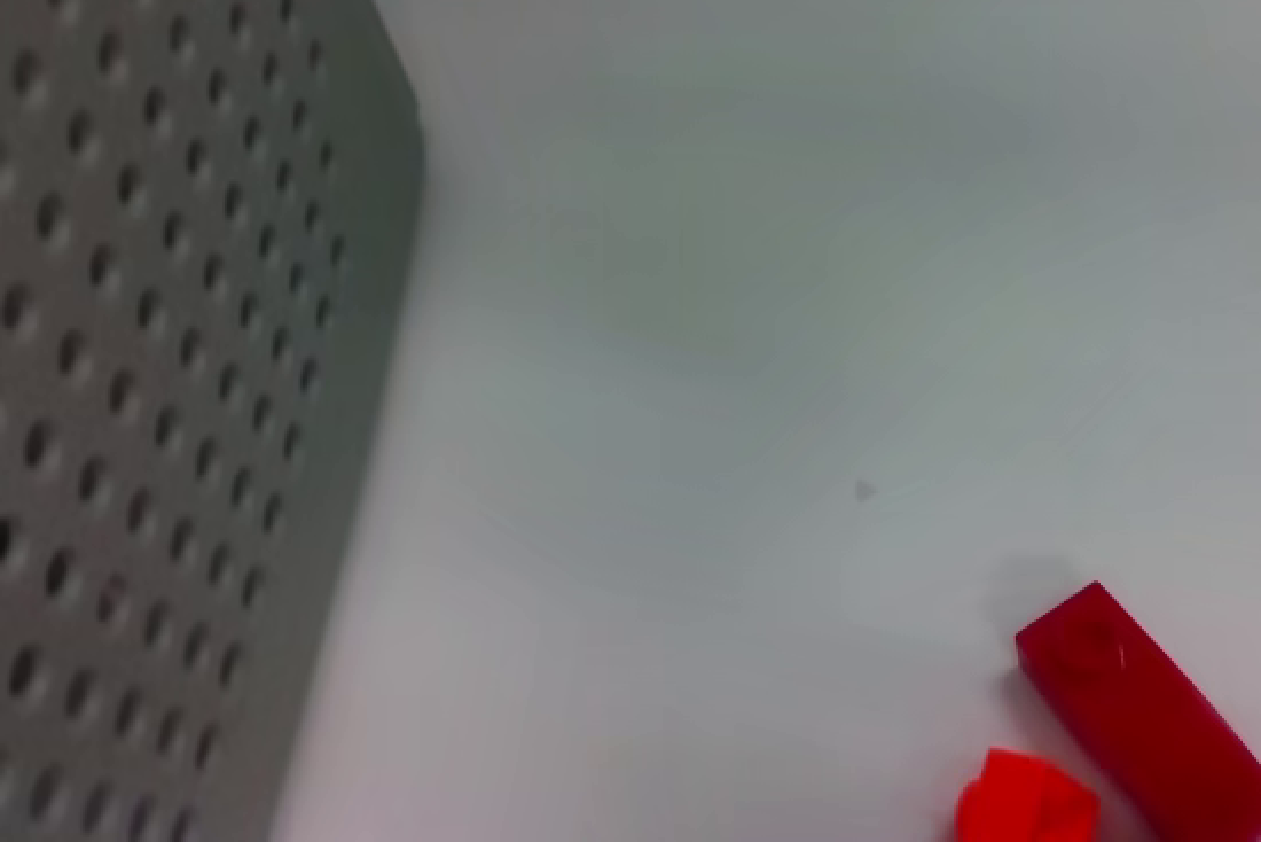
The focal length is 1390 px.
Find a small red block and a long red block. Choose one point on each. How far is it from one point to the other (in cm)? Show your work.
Small red block: at (1030, 804), depth ≈ 18.7 cm
Long red block: at (1158, 716), depth ≈ 19.1 cm
Offset in the image plane ≈ 2.1 cm
Depth offset = 19.1 - 18.7 = 0.4 cm
Total distance = sqrt(offset in the image plane^2 + depth offset^2) = sqrt(2.1^2 + 0.4^2) = 2.1 cm
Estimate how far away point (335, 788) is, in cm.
21.0
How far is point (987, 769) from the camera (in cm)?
19.1
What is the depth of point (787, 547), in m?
0.22
